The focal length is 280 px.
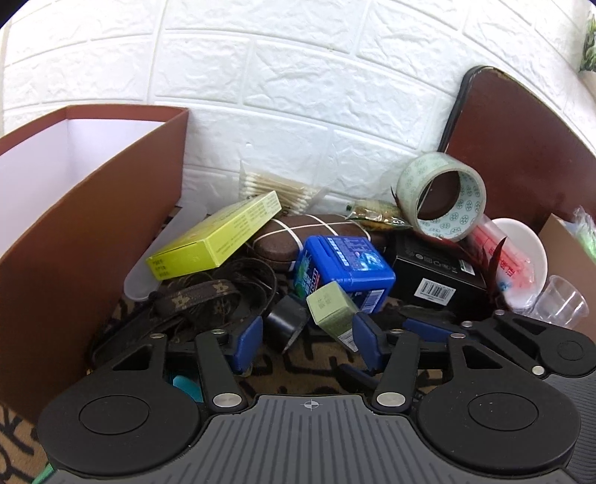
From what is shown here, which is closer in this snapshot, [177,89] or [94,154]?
[177,89]

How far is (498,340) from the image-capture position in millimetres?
132

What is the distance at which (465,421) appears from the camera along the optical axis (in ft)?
0.155

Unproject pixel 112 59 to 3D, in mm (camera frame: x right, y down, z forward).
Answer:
(-217, -214, 192)

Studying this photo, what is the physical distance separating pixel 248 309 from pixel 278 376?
48 millimetres

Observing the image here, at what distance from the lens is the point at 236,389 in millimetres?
65

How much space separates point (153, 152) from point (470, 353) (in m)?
0.238

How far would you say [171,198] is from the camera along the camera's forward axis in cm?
26.7

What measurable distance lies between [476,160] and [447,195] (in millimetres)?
56

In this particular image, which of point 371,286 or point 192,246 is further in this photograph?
point 371,286

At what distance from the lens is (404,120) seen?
0.846 feet

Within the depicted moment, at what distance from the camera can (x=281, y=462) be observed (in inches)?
1.64

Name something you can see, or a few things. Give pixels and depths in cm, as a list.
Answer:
- small olive box (332, 311): 16.3 cm
- brown container (85, 208): 10.9 cm
- blue box (344, 271): 18.7 cm
- tape roll (441, 197): 29.7 cm
- yellow-green box (220, 235): 17.6 cm
- black clip (285, 321): 16.7 cm

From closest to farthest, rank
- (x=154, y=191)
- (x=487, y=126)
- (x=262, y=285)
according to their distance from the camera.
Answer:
(x=262, y=285), (x=154, y=191), (x=487, y=126)

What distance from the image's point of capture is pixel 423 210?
0.311 m

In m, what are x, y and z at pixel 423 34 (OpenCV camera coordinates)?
(0.115, -0.220, 0.198)

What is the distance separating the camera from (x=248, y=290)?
185mm

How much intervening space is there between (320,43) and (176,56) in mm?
146
